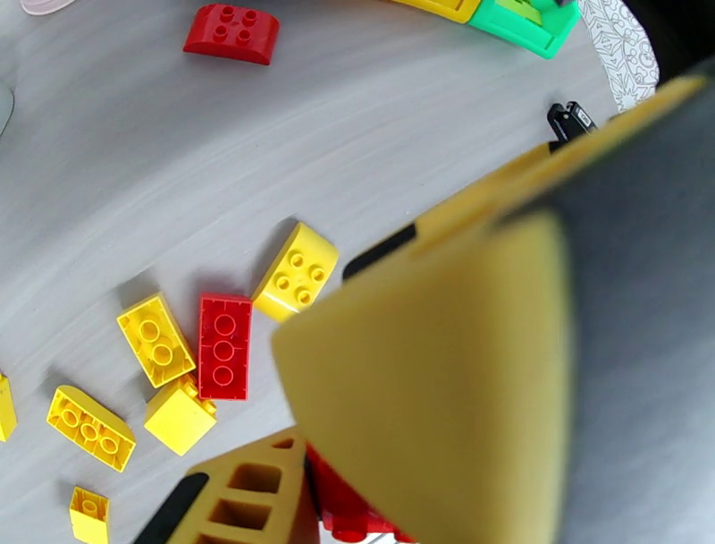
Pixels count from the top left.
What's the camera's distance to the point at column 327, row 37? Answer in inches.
9.4 inches
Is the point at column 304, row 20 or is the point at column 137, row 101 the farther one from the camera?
the point at column 304, row 20
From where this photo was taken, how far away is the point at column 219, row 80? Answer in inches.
8.2 inches
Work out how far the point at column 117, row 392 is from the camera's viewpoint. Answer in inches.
7.5 inches
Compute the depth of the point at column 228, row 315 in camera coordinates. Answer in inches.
8.1 inches
